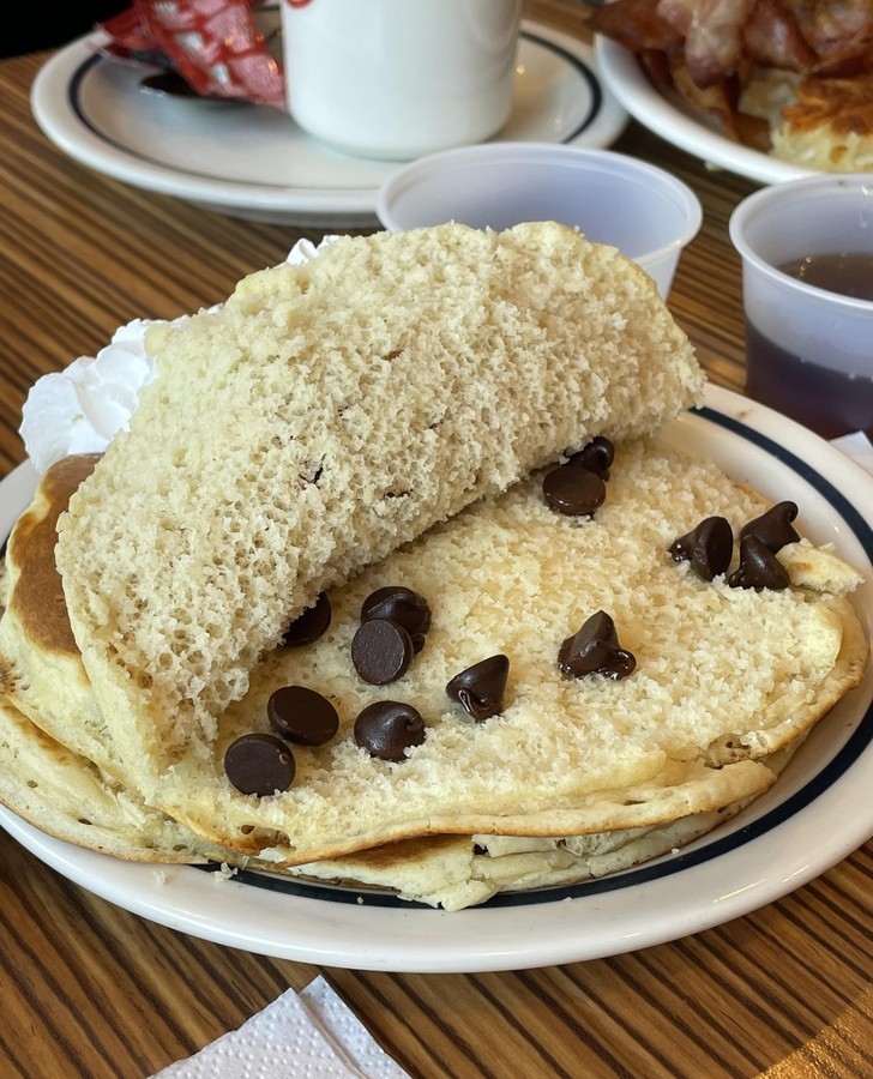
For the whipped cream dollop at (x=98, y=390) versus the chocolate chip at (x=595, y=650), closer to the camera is the chocolate chip.
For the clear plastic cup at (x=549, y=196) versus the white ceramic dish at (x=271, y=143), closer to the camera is the clear plastic cup.
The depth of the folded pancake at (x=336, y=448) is 0.278 m.
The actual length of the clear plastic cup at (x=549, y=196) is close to 0.074 m.
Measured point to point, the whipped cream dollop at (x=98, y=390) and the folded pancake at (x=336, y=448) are 0.072 m apart.
